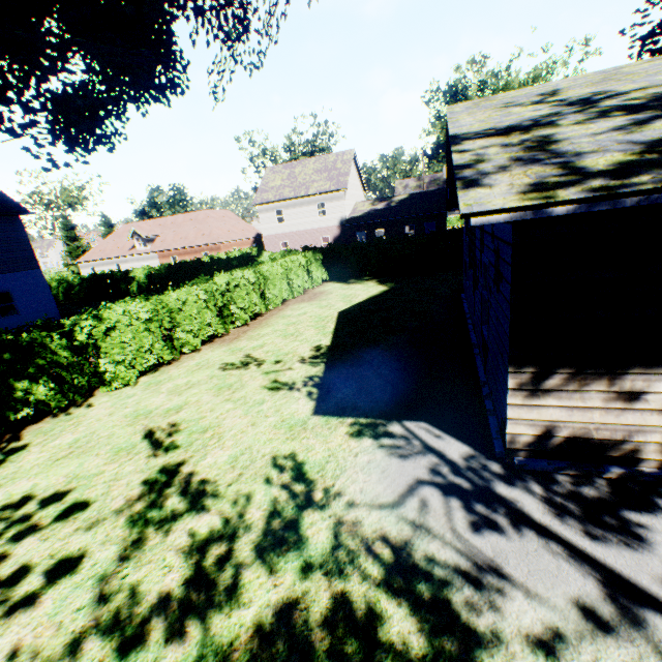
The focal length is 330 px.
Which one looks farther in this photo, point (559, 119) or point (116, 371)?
point (116, 371)

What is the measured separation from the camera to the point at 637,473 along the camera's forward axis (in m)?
4.15

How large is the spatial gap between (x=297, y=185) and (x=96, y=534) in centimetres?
3721

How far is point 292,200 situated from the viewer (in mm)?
36062

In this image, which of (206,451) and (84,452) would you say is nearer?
(206,451)

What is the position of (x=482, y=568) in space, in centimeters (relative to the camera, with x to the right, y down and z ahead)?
(160, 251, 350)

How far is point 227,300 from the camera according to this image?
14.9 meters

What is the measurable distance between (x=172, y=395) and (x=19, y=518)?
378 centimetres

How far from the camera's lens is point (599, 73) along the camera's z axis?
660cm

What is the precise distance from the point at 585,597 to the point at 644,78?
7355mm

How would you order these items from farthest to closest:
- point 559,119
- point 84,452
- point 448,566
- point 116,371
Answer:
1. point 116,371
2. point 84,452
3. point 559,119
4. point 448,566

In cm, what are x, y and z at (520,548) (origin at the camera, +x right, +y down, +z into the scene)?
(209, 240, 364)

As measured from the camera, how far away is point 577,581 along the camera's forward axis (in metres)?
3.26

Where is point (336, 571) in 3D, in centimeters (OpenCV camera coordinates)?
(6, 267, 368)

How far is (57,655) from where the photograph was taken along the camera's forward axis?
3.27 meters

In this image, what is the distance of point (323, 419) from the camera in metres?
6.61

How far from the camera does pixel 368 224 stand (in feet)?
113

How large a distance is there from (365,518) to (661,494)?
142 inches

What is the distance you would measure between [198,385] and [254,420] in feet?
9.72

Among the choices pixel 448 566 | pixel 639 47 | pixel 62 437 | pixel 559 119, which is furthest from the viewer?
pixel 639 47

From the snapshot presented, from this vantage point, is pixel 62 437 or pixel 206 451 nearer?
pixel 206 451

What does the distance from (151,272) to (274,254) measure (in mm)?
12839

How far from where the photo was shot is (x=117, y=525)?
4.73 m
